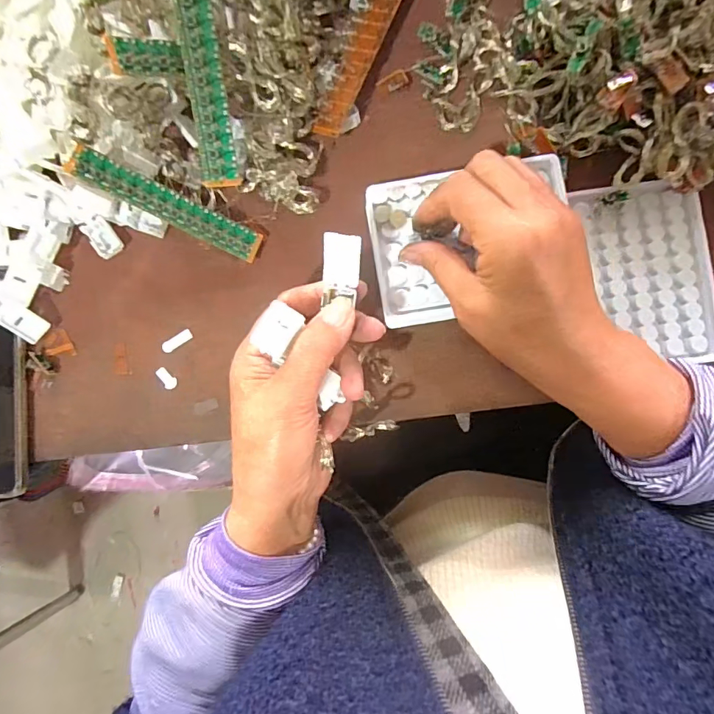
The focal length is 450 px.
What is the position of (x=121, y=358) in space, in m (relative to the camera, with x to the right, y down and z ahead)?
(-0.176, 0.002, 0.332)

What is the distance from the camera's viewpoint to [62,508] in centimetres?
107.2

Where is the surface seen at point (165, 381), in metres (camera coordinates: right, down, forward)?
(-0.142, 0.019, 0.329)

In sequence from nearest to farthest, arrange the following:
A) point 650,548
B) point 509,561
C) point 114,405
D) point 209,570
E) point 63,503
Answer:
point 650,548 < point 209,570 < point 509,561 < point 114,405 < point 63,503

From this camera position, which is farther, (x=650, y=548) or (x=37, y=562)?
(x=37, y=562)

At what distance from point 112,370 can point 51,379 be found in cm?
4.4

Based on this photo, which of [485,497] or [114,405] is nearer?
[114,405]

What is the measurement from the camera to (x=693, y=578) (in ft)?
0.67

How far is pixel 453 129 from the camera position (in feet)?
1.10

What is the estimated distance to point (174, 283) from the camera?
333mm

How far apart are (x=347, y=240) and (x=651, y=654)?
0.791ft

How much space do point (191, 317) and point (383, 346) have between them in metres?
0.14

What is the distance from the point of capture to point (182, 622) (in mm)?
264

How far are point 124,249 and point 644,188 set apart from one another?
1.255 feet

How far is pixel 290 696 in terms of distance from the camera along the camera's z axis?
7.90 inches

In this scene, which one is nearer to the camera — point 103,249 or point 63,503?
point 103,249

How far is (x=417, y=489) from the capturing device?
43.5 centimetres

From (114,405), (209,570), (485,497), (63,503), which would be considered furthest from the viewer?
(63,503)

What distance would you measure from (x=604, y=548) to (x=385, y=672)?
135 millimetres

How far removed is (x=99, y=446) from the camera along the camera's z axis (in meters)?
0.33

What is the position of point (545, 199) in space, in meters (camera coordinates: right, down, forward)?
(0.100, -0.083, 0.245)

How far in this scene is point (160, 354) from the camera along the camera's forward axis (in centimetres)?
33.3

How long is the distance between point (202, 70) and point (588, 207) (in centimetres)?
26.9
